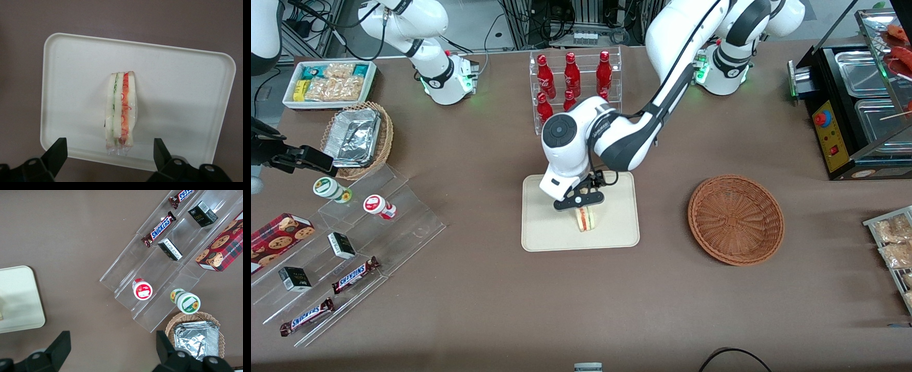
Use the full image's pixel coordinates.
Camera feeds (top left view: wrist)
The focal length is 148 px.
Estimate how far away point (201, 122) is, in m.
0.306
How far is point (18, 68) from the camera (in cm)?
32.0
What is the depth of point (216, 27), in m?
0.277
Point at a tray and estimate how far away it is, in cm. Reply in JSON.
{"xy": [182, 94], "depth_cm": 30.1}
